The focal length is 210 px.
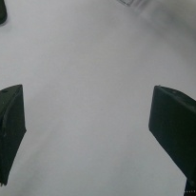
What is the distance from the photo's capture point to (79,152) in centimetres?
17.7

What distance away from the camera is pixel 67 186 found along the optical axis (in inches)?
6.19

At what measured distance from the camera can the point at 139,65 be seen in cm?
27.7

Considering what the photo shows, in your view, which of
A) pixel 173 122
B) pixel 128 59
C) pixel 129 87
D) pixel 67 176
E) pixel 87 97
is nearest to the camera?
pixel 173 122

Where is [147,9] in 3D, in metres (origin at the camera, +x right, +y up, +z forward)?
(0.082, 0.152, 0.367)

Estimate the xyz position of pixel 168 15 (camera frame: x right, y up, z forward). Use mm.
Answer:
(124, 146, 387)

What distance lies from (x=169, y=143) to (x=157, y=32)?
10.99 inches

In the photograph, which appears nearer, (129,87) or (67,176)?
(67,176)

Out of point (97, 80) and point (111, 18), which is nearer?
point (97, 80)

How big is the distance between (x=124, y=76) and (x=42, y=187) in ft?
0.514

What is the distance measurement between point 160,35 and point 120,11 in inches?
2.85

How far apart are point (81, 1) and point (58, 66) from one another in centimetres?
13.5

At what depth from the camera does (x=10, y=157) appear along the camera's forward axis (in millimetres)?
79

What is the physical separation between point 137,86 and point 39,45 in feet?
0.404

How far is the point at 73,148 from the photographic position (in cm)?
17.6

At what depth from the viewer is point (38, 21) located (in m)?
0.239

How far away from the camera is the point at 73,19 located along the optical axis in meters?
0.269

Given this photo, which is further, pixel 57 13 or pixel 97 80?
pixel 57 13

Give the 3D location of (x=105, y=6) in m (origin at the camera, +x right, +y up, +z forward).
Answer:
(0.010, 0.140, 0.318)

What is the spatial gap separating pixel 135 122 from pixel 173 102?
0.131 m

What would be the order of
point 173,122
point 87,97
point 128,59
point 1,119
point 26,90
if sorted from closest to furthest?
point 1,119 → point 173,122 → point 26,90 → point 87,97 → point 128,59

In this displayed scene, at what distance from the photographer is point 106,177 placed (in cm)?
17.6

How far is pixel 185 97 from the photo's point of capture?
9.6 cm
